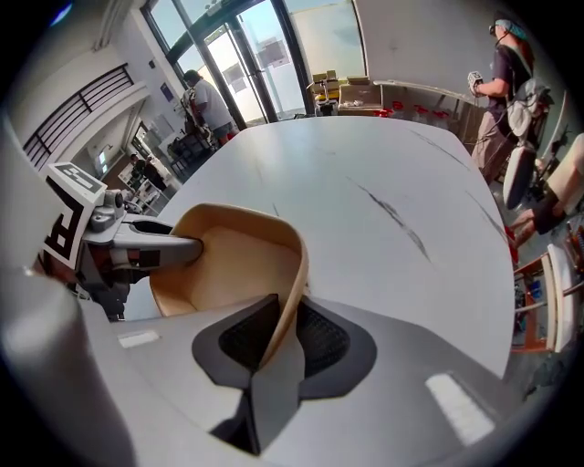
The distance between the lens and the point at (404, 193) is 132 millimeters.
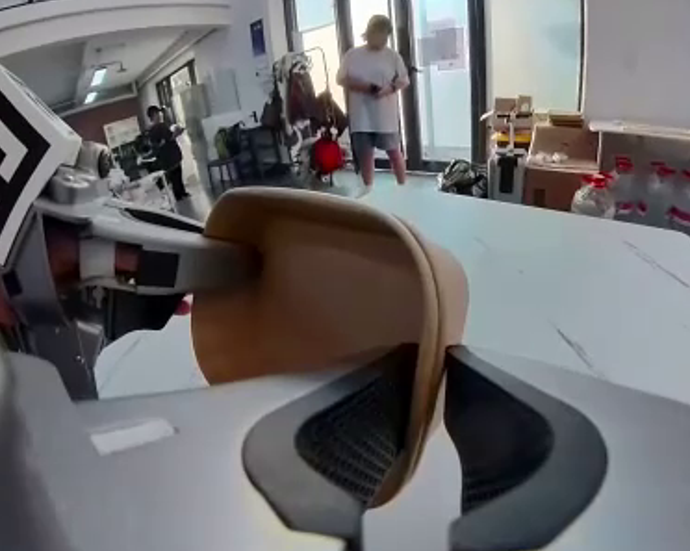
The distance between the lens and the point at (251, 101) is 3626 millimeters.
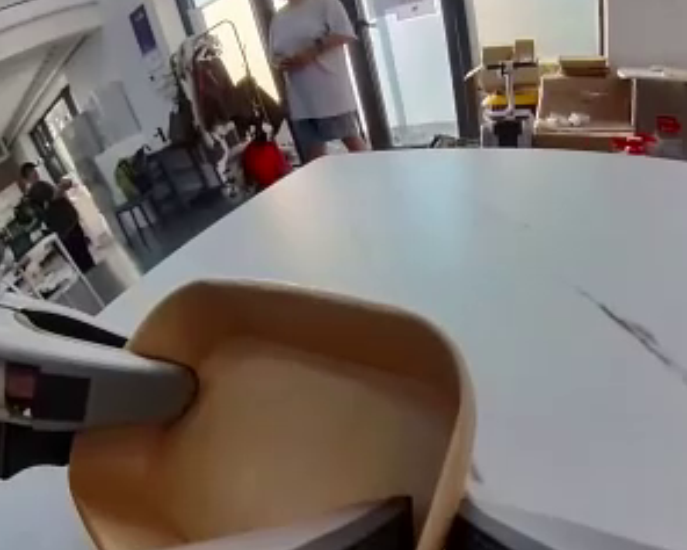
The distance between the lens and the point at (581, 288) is 179 millimeters.
